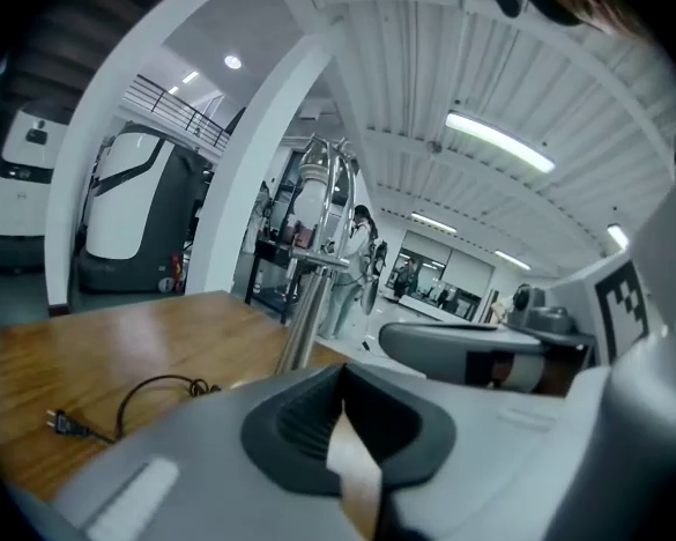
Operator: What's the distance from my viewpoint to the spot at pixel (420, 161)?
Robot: 233 cm
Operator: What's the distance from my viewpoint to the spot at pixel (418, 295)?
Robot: 475 cm
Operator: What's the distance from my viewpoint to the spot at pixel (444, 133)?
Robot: 158 cm
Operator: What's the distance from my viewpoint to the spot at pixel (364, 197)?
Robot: 522 cm
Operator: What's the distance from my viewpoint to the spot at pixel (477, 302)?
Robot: 422 cm
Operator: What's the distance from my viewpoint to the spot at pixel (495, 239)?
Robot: 325 cm
